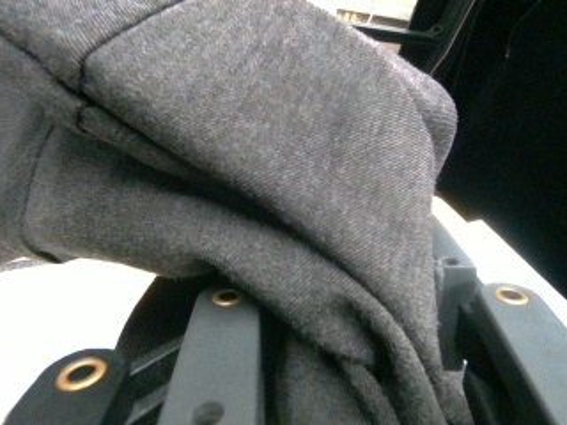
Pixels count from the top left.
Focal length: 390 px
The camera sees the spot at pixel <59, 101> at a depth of 7cm.
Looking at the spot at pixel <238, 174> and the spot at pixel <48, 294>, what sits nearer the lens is the spot at pixel <238, 174>.
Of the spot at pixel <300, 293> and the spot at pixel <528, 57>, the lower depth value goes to the spot at pixel <300, 293>.
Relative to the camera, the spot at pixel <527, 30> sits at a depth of 126cm.
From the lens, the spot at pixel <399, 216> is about 8cm away.
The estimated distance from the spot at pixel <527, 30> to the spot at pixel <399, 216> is 157cm.
